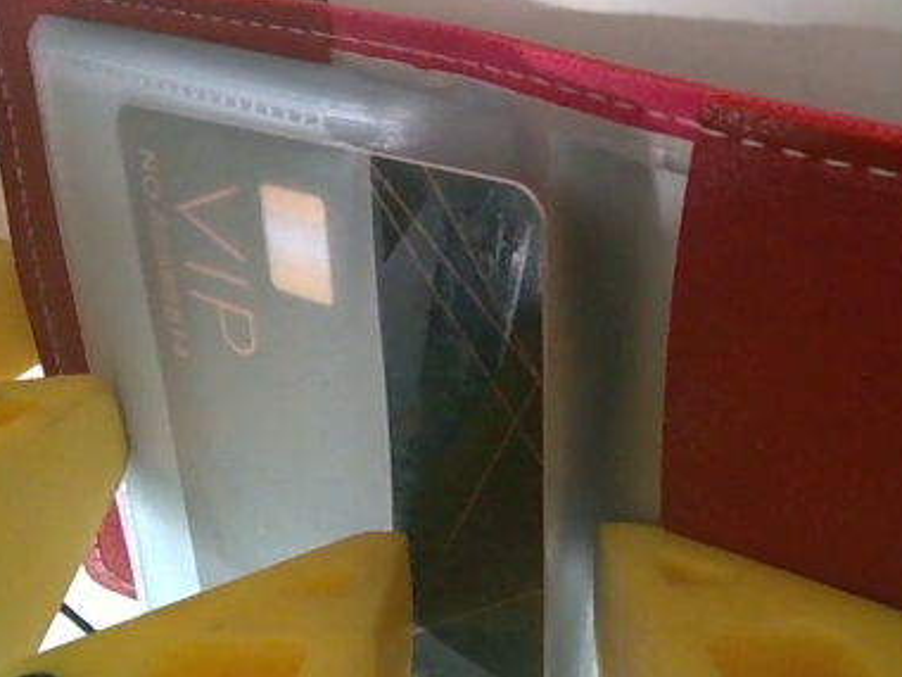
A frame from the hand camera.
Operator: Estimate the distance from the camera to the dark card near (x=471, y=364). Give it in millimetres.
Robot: 85
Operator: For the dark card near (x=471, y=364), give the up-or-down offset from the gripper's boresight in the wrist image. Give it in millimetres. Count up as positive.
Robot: +23
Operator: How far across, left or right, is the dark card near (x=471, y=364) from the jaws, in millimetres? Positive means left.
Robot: +3
